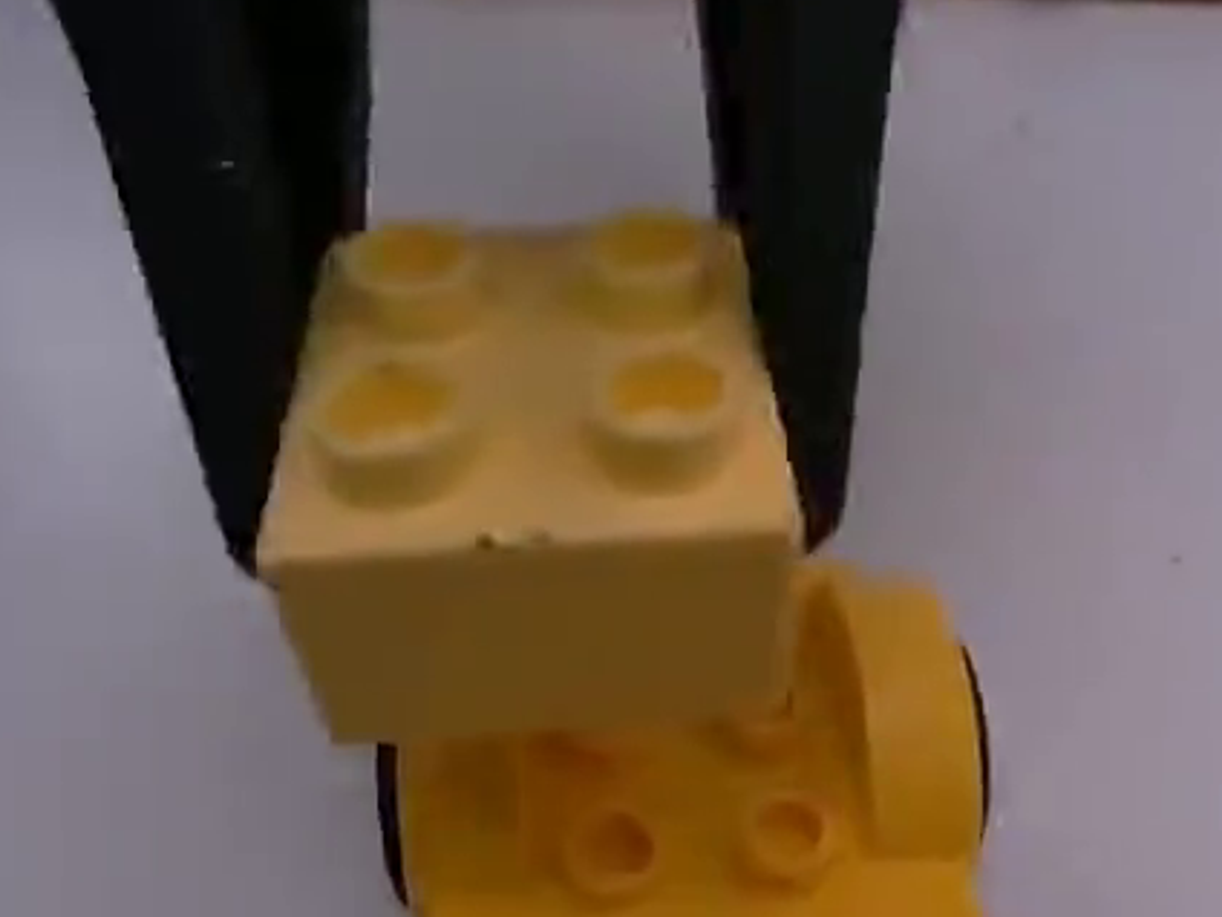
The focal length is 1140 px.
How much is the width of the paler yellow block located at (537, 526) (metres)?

0.032 metres

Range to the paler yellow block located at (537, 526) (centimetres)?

6.9 centimetres

